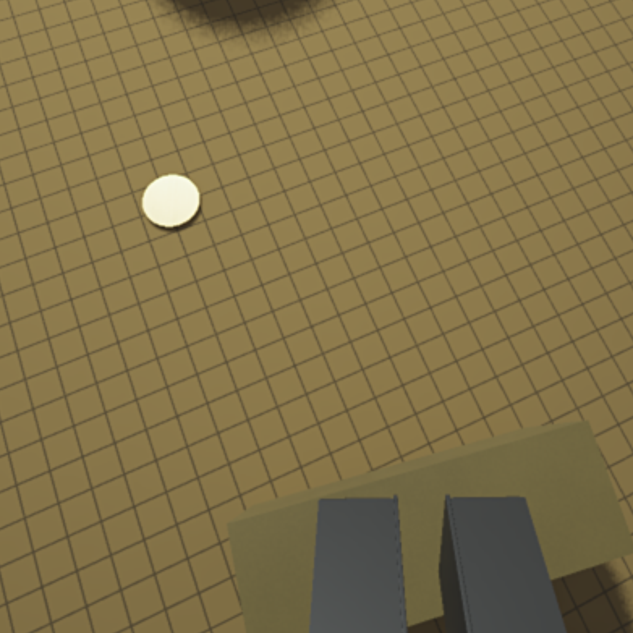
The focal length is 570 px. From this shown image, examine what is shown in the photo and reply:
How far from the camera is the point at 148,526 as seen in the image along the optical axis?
0.18 meters

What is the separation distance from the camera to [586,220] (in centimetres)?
20.2

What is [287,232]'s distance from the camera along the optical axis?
0.20 meters

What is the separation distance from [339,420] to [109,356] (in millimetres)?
78

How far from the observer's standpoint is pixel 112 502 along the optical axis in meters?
0.18

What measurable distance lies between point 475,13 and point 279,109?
0.305ft

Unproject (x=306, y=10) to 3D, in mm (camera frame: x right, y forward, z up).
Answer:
(-4, 224, 125)

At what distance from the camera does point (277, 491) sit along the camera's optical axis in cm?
18.4

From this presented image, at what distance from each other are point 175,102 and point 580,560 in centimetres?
19.7

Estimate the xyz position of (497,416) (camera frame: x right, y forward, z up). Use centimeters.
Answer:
(6.0, 18.7, -3.3)

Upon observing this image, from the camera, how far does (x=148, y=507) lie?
18.4 cm

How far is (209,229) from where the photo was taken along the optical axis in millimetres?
204

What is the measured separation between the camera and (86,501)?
0.605 feet

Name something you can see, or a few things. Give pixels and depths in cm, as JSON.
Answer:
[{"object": "coin", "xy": [170, 201], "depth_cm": 20.4}, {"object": "block", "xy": [510, 468], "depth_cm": 13.7}]
